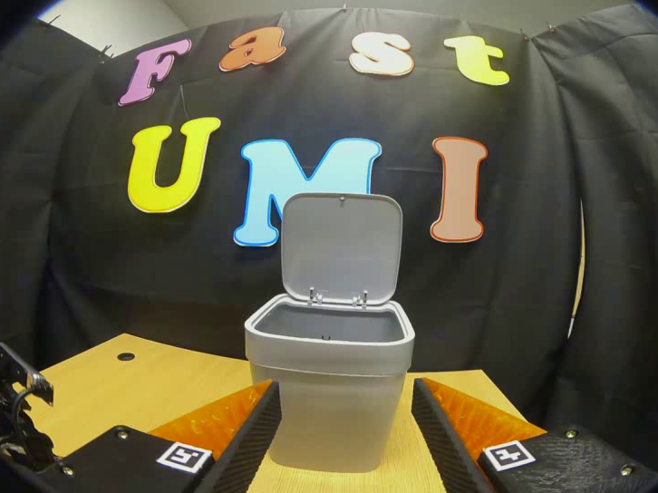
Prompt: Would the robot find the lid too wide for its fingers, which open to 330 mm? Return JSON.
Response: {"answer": false}

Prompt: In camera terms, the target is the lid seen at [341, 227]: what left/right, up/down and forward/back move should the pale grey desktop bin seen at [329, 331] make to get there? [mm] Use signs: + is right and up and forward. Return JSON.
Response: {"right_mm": 22, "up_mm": 203, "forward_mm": -42}

